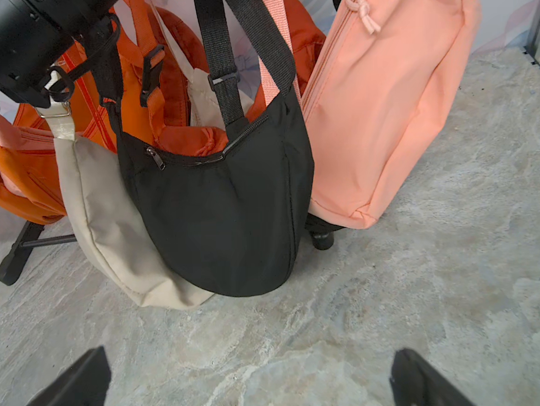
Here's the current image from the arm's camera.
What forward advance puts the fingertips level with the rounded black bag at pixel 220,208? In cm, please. About 22.9 centimetres along the axis.
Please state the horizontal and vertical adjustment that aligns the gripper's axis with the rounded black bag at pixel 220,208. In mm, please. Move the gripper 40 millimetres left and 79 millimetres down.
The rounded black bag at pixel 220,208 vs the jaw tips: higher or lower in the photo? The rounded black bag at pixel 220,208 is higher in the photo.
